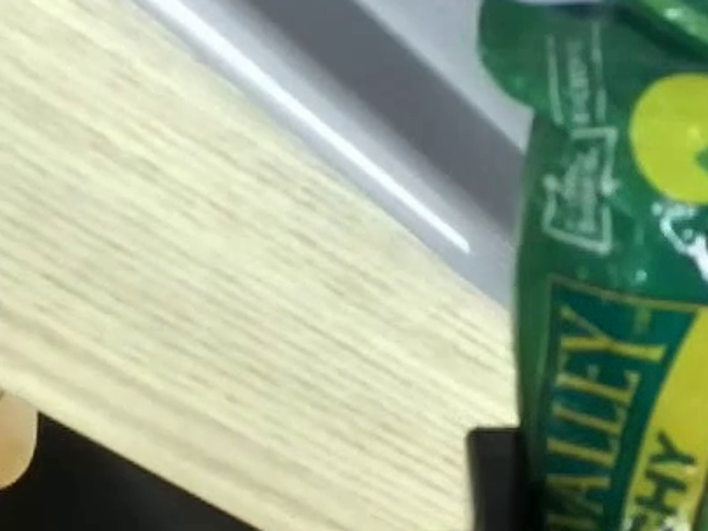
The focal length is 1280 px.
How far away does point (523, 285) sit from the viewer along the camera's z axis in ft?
0.48

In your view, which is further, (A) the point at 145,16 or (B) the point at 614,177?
(A) the point at 145,16

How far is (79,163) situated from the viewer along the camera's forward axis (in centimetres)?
23.6

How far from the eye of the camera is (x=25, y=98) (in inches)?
9.09

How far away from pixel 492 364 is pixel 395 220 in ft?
0.12

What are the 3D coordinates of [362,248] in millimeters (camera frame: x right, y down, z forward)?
(2, -3, 240)

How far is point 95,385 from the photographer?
0.26m

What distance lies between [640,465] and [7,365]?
0.15 m

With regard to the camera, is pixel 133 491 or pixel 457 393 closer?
pixel 457 393

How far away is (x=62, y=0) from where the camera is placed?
223 millimetres

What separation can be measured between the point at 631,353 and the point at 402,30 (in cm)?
10.0

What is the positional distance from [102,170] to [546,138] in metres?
0.12

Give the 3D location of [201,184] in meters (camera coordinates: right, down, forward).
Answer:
(-0.027, -0.014, 0.236)

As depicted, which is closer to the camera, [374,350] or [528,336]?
[528,336]

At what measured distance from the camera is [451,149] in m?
0.22

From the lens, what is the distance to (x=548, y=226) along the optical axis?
13.9 centimetres

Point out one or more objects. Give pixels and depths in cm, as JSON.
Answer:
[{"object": "packet", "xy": [670, 227], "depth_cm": 12.9}]

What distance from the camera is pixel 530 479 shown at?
0.15 metres
